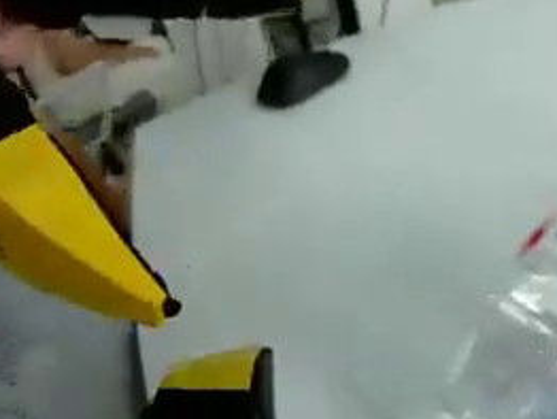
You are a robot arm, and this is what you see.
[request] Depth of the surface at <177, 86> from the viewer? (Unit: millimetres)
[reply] Approximately 1467 mm.
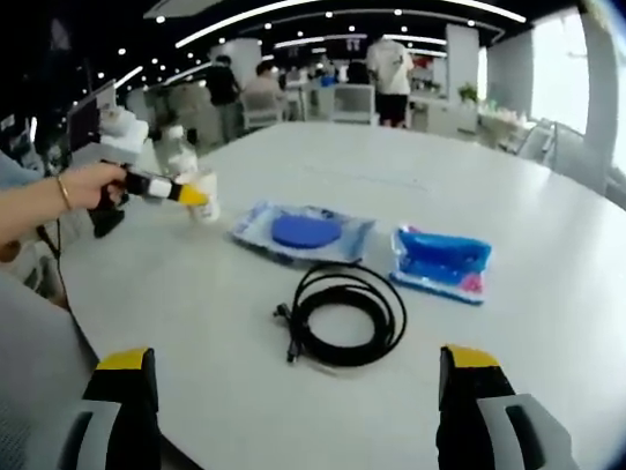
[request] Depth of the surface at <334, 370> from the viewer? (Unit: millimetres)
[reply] Approximately 199 mm.
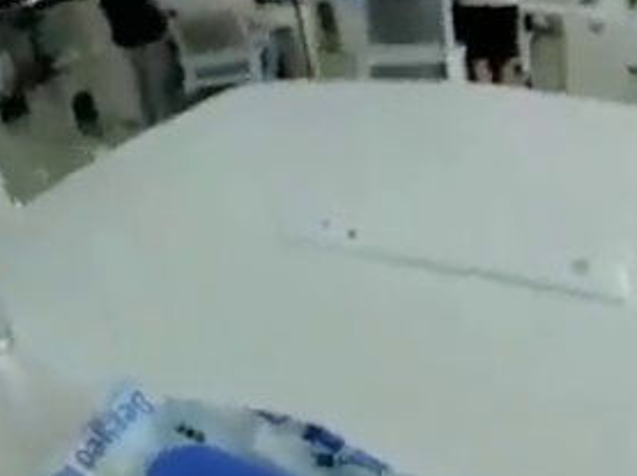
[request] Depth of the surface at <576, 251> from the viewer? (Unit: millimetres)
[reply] Approximately 369 mm.
